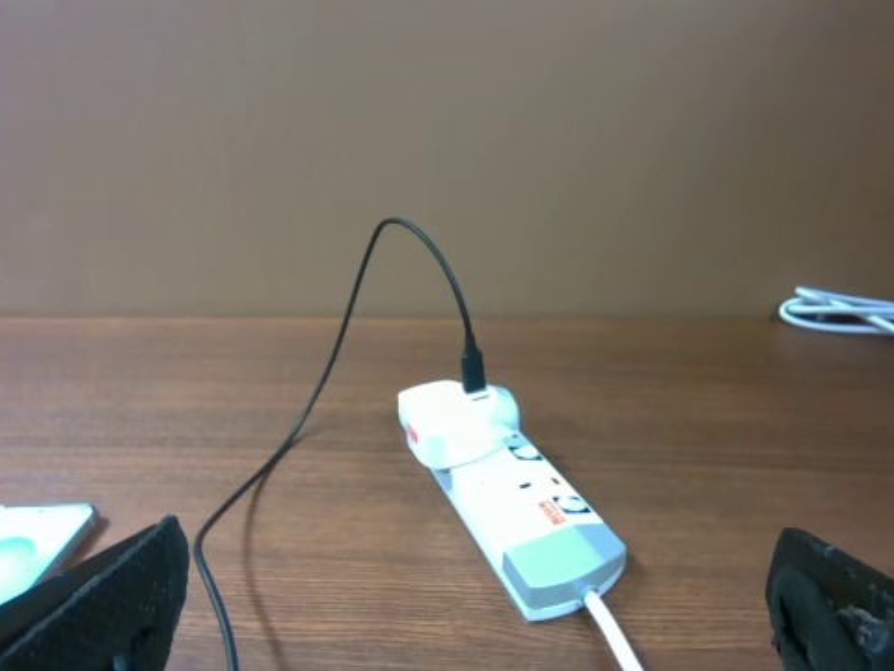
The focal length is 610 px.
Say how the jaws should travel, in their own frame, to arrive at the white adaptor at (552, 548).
Right by 37 mm, then down by 162 mm, then forward by 169 mm
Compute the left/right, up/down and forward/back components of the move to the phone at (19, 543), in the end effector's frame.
Left by 265 mm, then down by 181 mm, then forward by 190 mm
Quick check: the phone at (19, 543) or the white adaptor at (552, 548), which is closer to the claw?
The white adaptor
